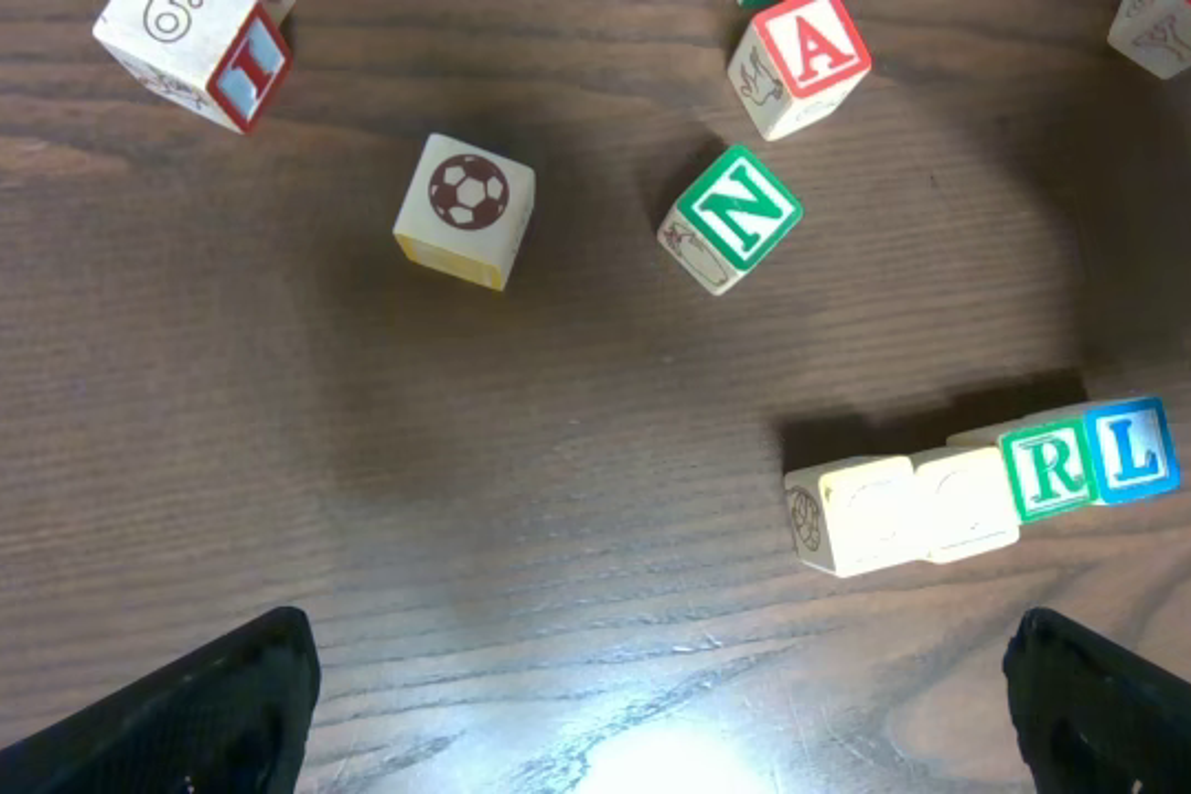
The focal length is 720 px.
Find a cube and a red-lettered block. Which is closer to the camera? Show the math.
Cube: at (466, 210), depth ≈ 19.3 cm
Red-lettered block: at (1167, 34), depth ≈ 25.6 cm
Comparison: 19.3 < 25.6
Closer: cube
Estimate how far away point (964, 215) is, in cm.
25.4
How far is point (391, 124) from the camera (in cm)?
22.2
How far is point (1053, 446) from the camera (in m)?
0.219
